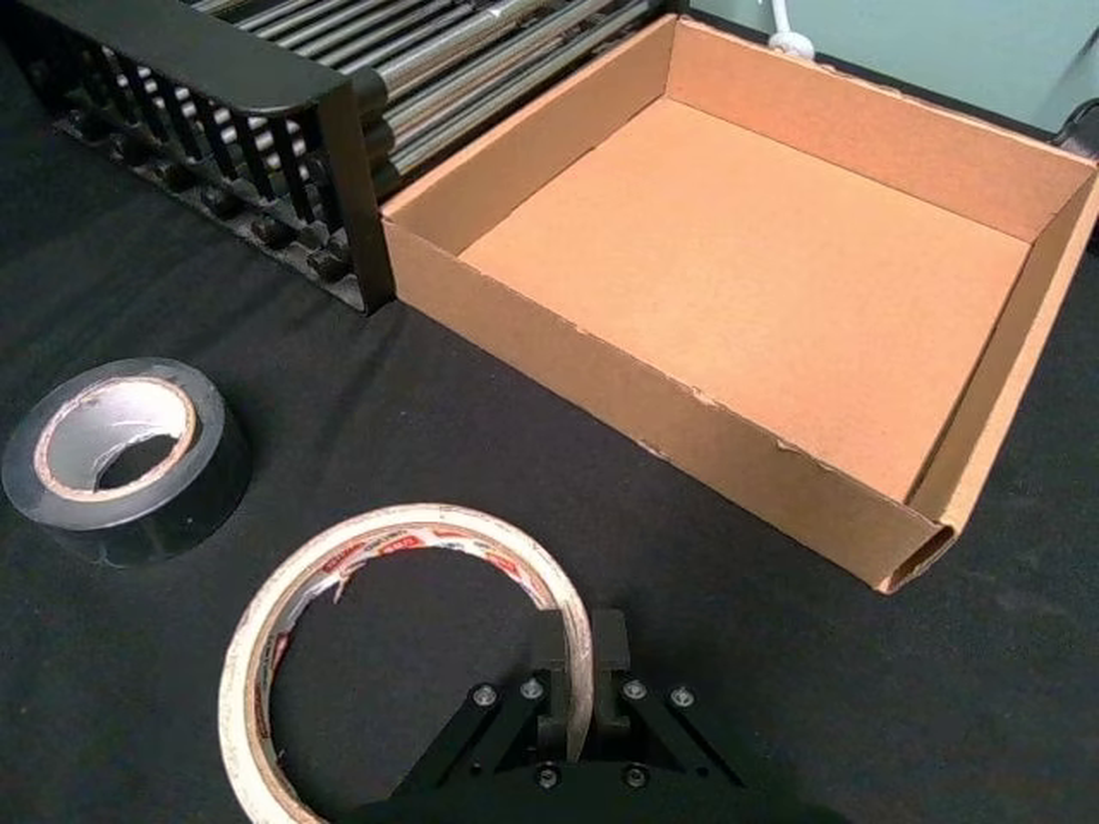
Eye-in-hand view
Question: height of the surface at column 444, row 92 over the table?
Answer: 61 mm

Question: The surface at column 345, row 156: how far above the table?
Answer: 65 mm

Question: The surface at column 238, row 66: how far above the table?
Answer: 87 mm

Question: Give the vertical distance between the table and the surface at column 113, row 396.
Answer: 19 mm

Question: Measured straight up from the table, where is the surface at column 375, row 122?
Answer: 65 mm

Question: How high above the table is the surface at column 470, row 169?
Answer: 33 mm

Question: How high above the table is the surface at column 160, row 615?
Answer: 0 mm

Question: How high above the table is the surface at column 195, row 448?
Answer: 23 mm

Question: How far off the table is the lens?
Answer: 183 mm

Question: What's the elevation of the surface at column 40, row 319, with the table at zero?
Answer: 0 mm

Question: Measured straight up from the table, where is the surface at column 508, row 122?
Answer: 39 mm

